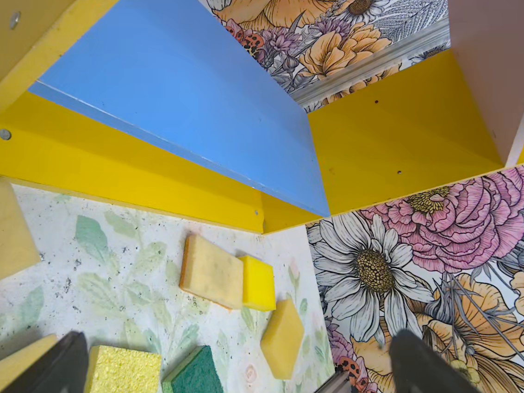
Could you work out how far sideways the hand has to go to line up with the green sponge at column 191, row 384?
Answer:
Something like 5.3 cm to the left.
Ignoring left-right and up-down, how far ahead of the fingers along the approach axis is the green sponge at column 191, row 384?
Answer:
15.6 cm more.
